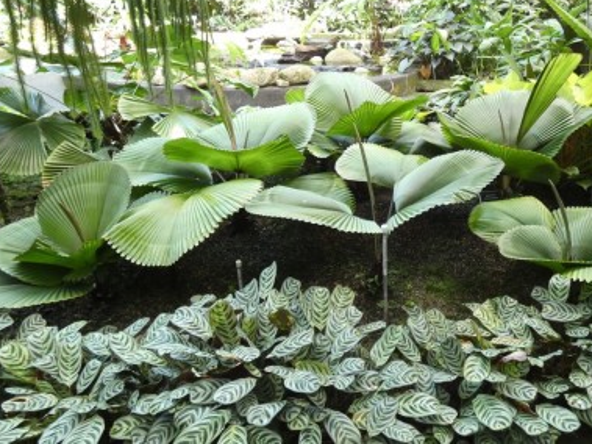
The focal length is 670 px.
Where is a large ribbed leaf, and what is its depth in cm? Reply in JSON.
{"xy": [178, 222], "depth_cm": 207.1}
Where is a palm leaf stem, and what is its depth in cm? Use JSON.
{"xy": [366, 175], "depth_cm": 226.5}
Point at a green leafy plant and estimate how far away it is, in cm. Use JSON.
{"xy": [581, 243], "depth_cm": 213.2}
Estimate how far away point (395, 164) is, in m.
2.36
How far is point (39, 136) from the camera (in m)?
2.86
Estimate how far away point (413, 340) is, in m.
1.94
